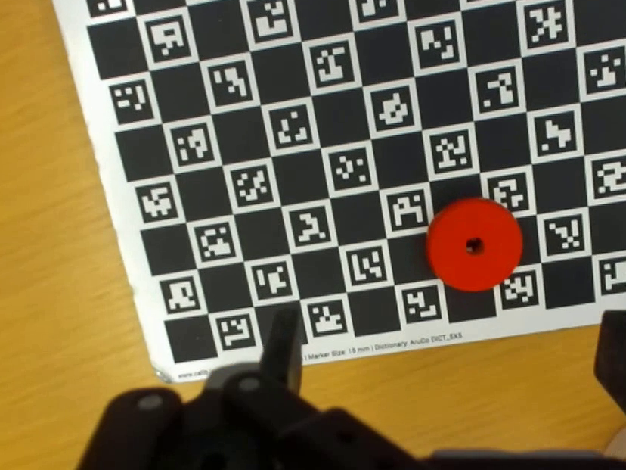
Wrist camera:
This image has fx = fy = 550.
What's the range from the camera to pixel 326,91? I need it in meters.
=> approximately 0.215 m
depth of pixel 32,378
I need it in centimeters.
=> approximately 26.3 cm
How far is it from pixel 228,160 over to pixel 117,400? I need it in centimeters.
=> approximately 13.0 cm
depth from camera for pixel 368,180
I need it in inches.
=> approximately 8.6 in
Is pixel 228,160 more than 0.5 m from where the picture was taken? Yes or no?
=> no
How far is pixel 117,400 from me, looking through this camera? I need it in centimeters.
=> approximately 10.9 cm
